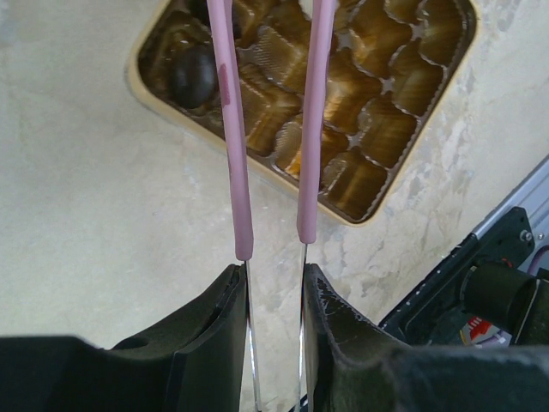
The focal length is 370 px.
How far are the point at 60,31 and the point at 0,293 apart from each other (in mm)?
156

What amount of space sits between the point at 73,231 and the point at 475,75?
0.365 meters

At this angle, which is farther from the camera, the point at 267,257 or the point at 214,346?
the point at 267,257

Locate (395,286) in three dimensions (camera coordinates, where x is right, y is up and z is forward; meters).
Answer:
(0.120, -0.080, 0.360)

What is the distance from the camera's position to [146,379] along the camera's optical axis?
4.5cm

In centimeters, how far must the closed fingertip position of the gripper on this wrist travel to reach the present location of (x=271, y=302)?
16.6

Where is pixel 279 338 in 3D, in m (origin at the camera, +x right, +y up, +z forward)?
(0.005, -0.114, 0.317)

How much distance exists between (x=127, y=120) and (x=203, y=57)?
0.063 m

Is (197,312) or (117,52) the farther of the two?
(117,52)

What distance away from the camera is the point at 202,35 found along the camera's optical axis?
20.9cm

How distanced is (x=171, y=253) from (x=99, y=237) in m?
0.047

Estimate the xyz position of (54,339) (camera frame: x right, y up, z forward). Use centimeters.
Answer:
(-2.0, -1.2, 3.4)

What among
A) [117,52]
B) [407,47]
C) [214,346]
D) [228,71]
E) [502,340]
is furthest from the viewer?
[502,340]

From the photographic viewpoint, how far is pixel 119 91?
229 mm

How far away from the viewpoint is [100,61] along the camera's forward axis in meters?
0.221

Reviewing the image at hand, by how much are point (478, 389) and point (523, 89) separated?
0.449m

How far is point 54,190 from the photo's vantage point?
227 mm

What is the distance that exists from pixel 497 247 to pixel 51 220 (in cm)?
42.3

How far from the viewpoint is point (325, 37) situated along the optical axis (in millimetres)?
121

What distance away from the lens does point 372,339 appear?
7.4 centimetres

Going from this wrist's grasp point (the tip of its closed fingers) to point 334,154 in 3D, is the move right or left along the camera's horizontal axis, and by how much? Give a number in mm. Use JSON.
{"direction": "right", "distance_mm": 39}

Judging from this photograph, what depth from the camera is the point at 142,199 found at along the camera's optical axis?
0.248m

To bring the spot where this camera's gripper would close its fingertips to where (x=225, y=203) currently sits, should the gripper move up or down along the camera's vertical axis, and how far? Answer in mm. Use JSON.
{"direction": "up", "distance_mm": 28}

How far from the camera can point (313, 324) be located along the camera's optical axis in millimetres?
85

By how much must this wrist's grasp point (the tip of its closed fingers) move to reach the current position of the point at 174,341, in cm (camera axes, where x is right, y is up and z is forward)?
(-2.0, 0.0, -7.5)

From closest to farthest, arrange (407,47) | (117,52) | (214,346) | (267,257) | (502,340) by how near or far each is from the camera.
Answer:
(214,346) → (117,52) → (407,47) → (267,257) → (502,340)
